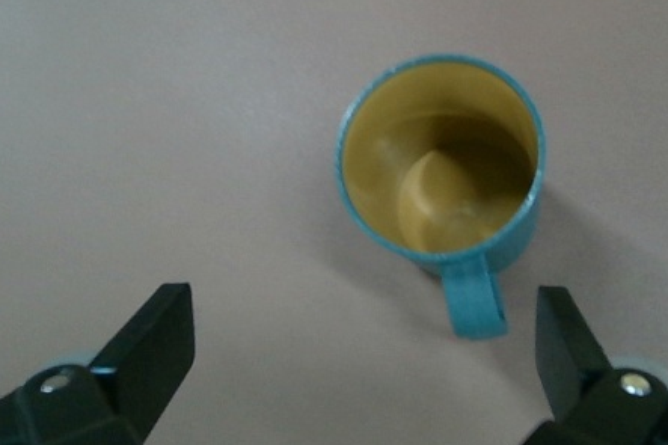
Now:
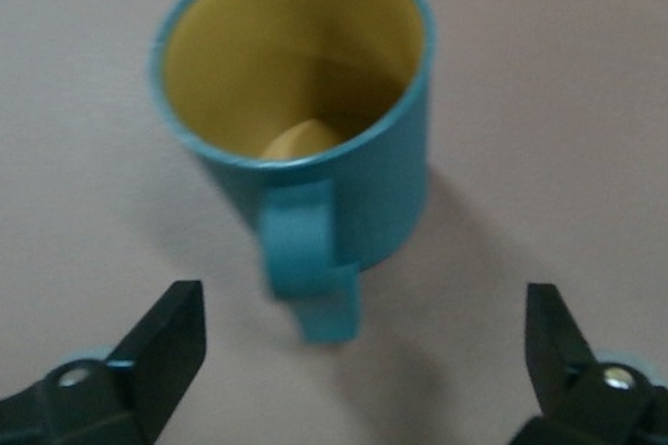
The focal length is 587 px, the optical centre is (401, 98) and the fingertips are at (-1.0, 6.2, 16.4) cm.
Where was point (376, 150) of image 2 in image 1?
[515, 227]
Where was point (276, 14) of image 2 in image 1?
[405, 99]
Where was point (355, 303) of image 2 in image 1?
[501, 307]
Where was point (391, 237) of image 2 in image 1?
[518, 248]
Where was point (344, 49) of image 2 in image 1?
[458, 108]
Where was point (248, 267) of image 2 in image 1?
[413, 279]
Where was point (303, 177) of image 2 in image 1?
[467, 258]
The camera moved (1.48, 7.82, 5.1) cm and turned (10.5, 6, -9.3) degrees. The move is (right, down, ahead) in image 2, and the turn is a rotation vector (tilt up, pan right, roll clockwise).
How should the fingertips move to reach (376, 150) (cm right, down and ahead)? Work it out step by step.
Same point in image 1: (515, 227)
Lens distortion: small
Without the rotation = (515, 227) rotated by (-10.5, -6, 9.3) degrees = (425, 356)
Disparity in y = 356 - 150 = 206 px
Pixels from centre = 356 - 98 = 258 px
Depth = (focal length * move down - pixels from centre * move ahead) / disparity = (587 * 7.82 - 258 * 5.1) / 206 = (4590.34 - 1315.8) / 206 = 3274.54 / 206 = 15.9 cm
Right of the camera = (x - centre x) * depth / focal length = (376 - 401) * 15.9 / 587 = -0.7 cm
Down from the camera = (y - centre y) * depth / focal length = (150 - 98) * 15.9 / 587 = 1.4 cm
Offset = (right, down, depth) - fingertips = (-0.7, 1.4, 15.9) - (-1.0, 6.2, 16.4) = (0.3, -4.8, -0.5) cm
If I closed now, would that point be between the fingertips? no
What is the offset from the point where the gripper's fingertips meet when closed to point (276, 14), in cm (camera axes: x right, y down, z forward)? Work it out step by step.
Same point in image 1: (405, 99)
Lens distortion: small
Without the rotation = (405, 99) rotated by (-10.5, -6, 9.3) degrees = (334, 203)
Disparity in y = 203 - 14 = 189 px
Pixels from centre = 203 - 98 = 105 px
Depth = (focal length * move down - pixels from centre * move ahead) / disparity = (587 * 7.82 - 105 * 5.1) / 189 = (4590.34 - 535.5) / 189 = 4054.84 / 189 = 21.5 cm
Right of the camera = (x - centre x) * depth / focal length = (276 - 401) * 21.5 / 587 = -4.6 cm
Down from the camera = (y - centre y) * depth / focal length = (14 - 98) * 21.5 / 587 = -3.1 cm
Offset = (right, down, depth) - fingertips = (-4.6, -3.1, 21.5) - (-1.0, 6.2, 16.4) = (-3.6, -9.3, 5.1) cm
If I closed now, would that point be between the fingertips? no
